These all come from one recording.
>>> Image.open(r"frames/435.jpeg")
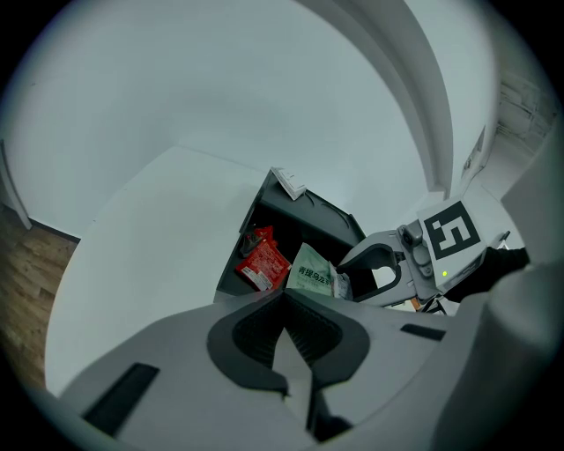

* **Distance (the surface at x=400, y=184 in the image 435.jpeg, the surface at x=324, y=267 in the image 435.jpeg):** 95.6 cm
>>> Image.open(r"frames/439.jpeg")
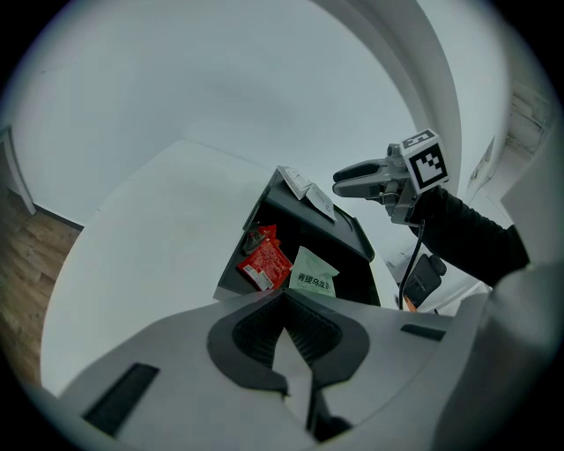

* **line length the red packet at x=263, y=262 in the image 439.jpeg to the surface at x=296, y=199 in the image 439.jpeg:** 11.8 cm
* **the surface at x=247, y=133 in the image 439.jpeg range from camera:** 36.1 cm
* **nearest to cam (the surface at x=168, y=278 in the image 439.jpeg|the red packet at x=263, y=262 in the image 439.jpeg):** The surface at x=168, y=278 in the image 439.jpeg
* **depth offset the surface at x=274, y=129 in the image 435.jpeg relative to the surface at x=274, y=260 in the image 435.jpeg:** 18.0 cm
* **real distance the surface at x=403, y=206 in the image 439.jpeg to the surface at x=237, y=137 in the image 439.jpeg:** 46.1 cm
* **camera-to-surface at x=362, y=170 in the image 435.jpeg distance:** 56.6 cm
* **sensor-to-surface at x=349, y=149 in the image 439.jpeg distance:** 45.4 cm
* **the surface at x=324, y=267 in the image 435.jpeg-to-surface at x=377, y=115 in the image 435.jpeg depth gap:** 15.8 cm
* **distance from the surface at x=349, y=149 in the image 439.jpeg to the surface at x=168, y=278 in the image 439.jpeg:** 63.6 cm
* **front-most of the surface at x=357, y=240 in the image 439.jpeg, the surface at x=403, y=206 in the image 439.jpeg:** The surface at x=403, y=206 in the image 439.jpeg
